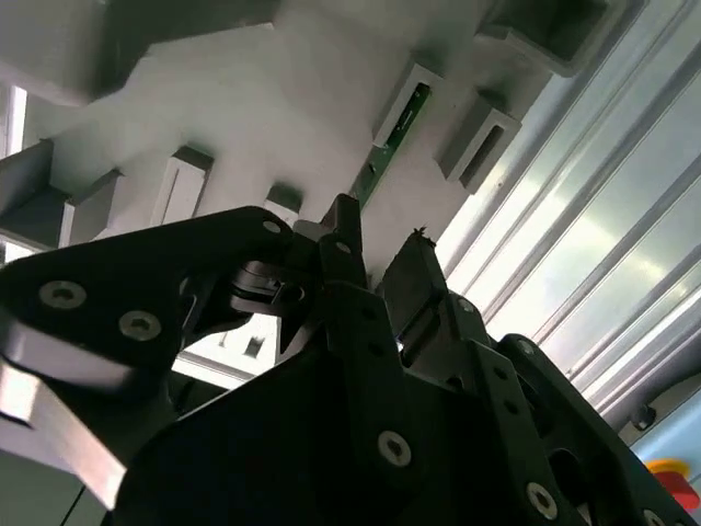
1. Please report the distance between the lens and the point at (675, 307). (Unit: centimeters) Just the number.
26
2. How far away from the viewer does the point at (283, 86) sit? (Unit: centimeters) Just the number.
19
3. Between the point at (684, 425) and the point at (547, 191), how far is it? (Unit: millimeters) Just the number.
169
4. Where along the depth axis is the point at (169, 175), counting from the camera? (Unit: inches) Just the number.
8
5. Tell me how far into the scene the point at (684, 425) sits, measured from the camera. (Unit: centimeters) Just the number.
26
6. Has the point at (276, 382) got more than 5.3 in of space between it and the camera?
No
